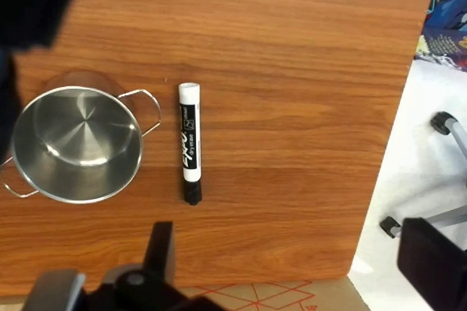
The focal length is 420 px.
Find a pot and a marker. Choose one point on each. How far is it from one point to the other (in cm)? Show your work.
Pot: at (79, 151), depth ≈ 38.0 cm
Marker: at (191, 142), depth ≈ 37.8 cm
Difference across the image ≈ 10.2 cm
Depth difference = 38.0 - 37.8 = 0.2 cm
Straight-line distance = sqrt(difference across the image^2 + depth difference^2) = sqrt(10.2^2 + 0.2^2) = 10.2 cm
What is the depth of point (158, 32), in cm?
34.8
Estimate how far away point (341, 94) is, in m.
0.402
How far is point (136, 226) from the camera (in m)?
0.430
